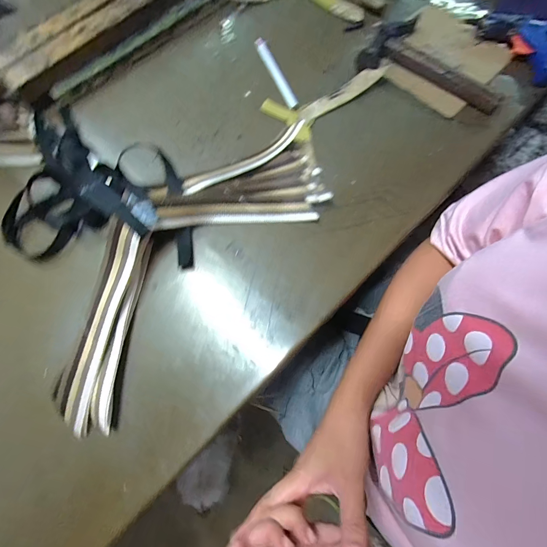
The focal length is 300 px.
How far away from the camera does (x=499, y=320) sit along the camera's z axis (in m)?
0.195

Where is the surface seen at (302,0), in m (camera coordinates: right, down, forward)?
(0.046, -0.439, 0.484)

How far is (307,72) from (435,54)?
0.182m

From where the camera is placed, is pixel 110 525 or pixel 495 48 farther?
pixel 495 48

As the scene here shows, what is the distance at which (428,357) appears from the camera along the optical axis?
25.2cm

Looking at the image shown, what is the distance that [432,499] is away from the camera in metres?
0.181

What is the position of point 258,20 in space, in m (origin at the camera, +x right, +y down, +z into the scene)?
(-0.023, -0.391, 0.464)

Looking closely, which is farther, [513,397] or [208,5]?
[208,5]

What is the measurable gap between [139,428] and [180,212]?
0.729 feet

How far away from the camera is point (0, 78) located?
38.7 cm

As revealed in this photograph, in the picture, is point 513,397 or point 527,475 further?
point 513,397

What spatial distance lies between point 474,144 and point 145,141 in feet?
1.403

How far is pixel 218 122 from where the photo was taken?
1.334ft

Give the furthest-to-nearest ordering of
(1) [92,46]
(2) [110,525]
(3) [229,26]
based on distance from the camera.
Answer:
1. (3) [229,26]
2. (1) [92,46]
3. (2) [110,525]

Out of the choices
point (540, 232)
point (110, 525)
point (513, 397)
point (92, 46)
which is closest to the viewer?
point (513, 397)

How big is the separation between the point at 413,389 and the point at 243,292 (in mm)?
191

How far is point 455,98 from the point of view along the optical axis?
0.409m

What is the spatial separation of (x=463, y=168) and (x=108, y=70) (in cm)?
48.8

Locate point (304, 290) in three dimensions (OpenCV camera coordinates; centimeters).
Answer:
(3.5, 1.9, 33.9)

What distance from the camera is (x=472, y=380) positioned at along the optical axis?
20.0cm

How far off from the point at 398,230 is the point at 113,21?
47.4 cm

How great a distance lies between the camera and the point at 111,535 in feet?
0.842

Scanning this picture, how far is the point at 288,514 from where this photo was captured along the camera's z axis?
0.238 metres
